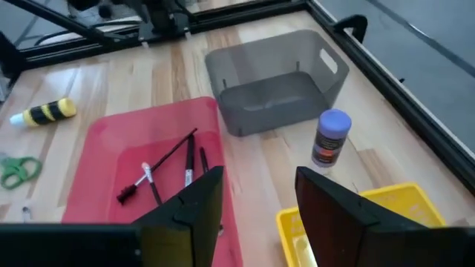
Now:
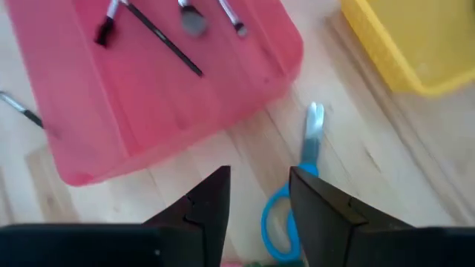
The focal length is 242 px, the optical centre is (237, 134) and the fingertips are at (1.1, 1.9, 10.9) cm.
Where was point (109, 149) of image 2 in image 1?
out of view
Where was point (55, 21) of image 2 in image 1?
[98, 180]
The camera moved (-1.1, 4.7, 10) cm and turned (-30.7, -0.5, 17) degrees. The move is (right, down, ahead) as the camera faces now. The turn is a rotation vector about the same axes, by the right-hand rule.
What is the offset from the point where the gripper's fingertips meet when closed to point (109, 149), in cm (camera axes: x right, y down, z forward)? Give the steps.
In image 1: out of view, so can't triangulate
Depth by eye ≈ 21.8 cm
Right of the camera = (x − centre x) × depth / focal length = (109 − 237) × 21.8 / 242 = -11.5 cm
Down from the camera = (y − centre y) × depth / focal length = (149 − 134) × 21.8 / 242 = 1.4 cm
Offset = (right, down, depth) − fingertips = (-11.5, 1.4, 21.8) − (1.1, 1.9, 10.9) = (-12.6, -0.5, 10.9) cm
Is that point where the fingertips would close? no
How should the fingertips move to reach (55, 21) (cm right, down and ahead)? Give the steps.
In image 1: (98, 180)
Lens distortion: small
Corrected for the turn = (98, 180) rotated by (30.7, 0.5, -17) degrees = (101, 88)
Disparity in y = 88 − 21 = 67 px
Pixels from centre = 88 − 134 = -46 px
Depth = (focal length × move down − pixels from centre × move ahead) / disparity = (242 × 4.7 − (-46) × 10) / 67 = (1137.4 − (-460)) / 67 = 1597.4 / 67 = 23.8 cm
Right of the camera ≈ -18.1 cm
Down from the camera ≈ -11.3 cm
Offset = (right, down, depth) − fingertips = (-18.1, -11.3, 23.8) − (1.1, 1.9, 10.9) = (-19.2, -13.2, 12.9) cm
Is that point where the fingertips would close? no
